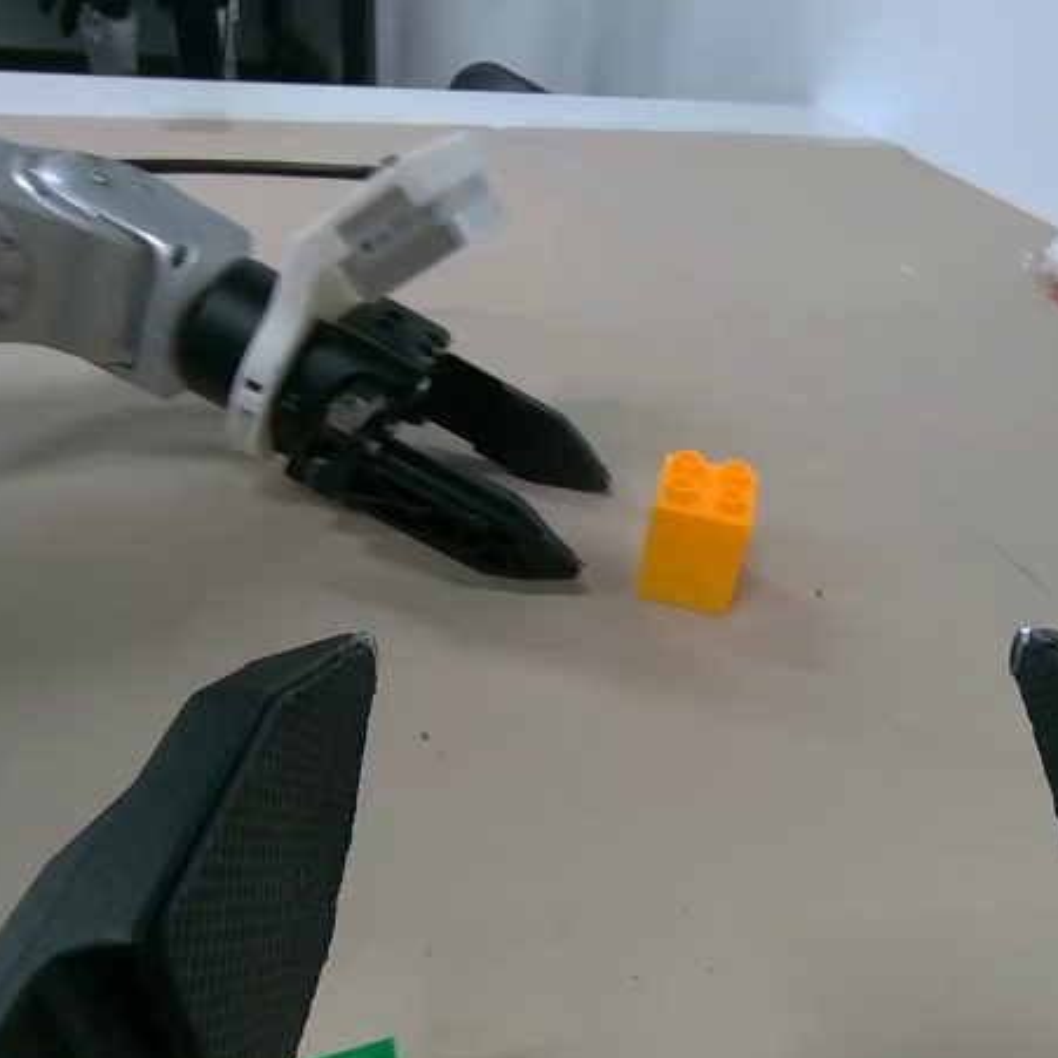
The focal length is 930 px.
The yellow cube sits two hundred seventy-eight millimetres from the camera.
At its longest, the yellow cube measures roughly forty-nine millimetres.
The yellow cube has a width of thirty millimetres.
